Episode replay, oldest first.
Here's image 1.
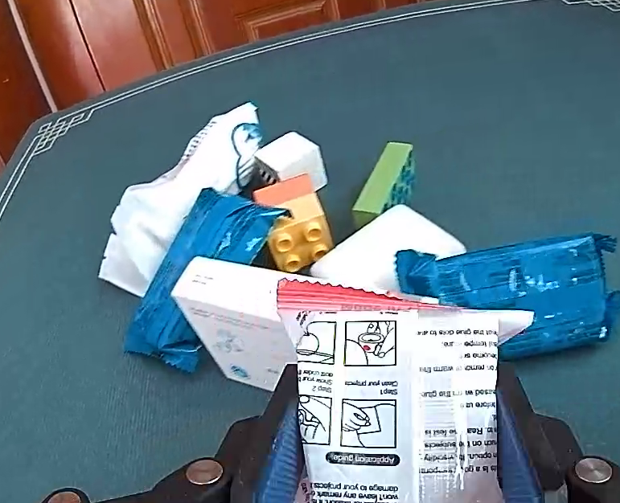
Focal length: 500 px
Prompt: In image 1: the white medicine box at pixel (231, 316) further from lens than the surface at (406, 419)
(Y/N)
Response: Y.

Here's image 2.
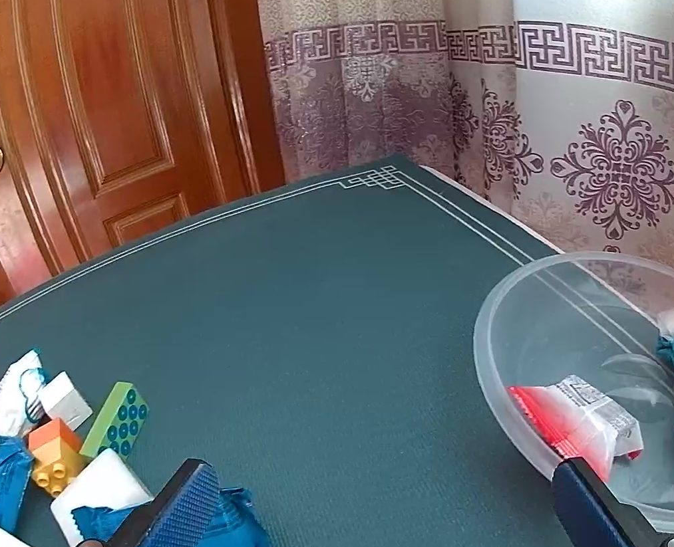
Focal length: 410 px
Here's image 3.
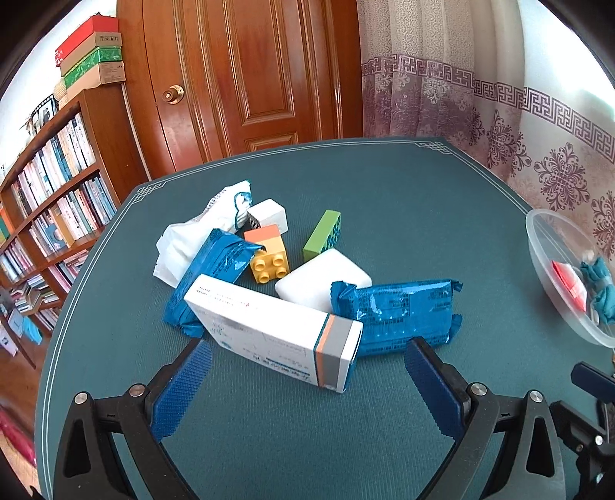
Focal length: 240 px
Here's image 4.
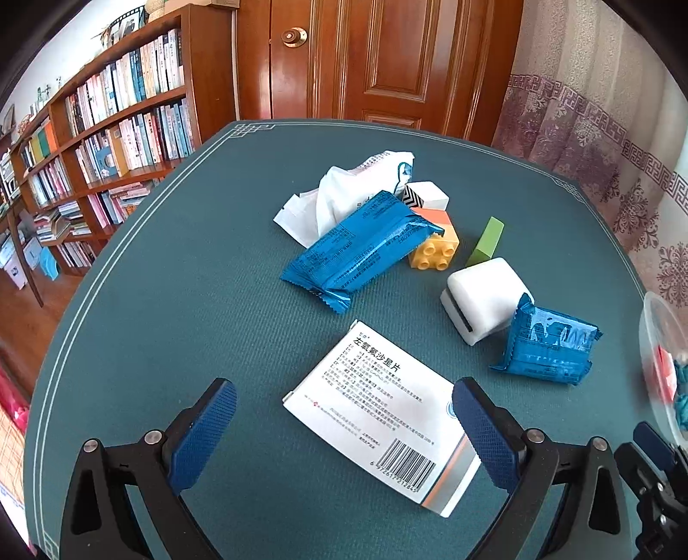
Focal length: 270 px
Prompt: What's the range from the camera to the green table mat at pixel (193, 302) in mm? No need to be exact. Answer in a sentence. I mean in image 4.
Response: The image puts the green table mat at pixel (193, 302) at a depth of 173mm.

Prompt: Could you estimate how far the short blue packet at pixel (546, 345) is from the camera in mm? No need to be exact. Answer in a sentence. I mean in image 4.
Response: Seen from the camera, the short blue packet at pixel (546, 345) lies at a depth of 133mm.

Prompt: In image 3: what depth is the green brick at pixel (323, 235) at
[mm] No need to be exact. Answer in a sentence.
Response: The range from the camera to the green brick at pixel (323, 235) is 204mm.

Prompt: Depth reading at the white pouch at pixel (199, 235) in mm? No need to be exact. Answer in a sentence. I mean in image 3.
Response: The depth at the white pouch at pixel (199, 235) is 197mm.

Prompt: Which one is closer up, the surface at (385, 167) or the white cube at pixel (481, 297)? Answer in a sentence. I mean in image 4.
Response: In the comparison between the surface at (385, 167) and the white cube at pixel (481, 297), the closer to the camera is the white cube at pixel (481, 297).

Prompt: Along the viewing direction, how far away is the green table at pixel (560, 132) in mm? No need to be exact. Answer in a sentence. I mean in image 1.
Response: Along the camera's viewing axis, the green table at pixel (560, 132) is 298mm out.

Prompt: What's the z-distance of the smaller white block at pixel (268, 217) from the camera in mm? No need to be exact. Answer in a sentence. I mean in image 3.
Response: Relative to the camera, the smaller white block at pixel (268, 217) sits at a depth of 230mm.

